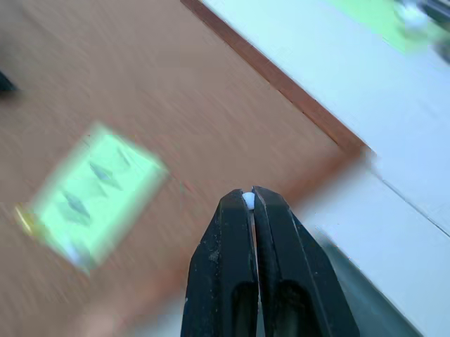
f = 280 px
Q1. Which side of the image, right or left, is farther from the green note?
A. left B. right
A1. B

Q2. Want the yellow pushpin farther from the image centre? Push it from which side, left or right?
A. right B. left
A2. A

Q3. To put the green note dead centre, is aiming the camera a bit more to the left the correct fix?
A. yes B. no
A3. A

Q4. If the yellow pushpin were set centered on the green note, would some of the green note still show around it when seen from above?
A. yes B. no
A4. A

Q5. If a lid made to fit the green note were put over the yellow pushpin, would it be too small?
A. yes B. no
A5. B

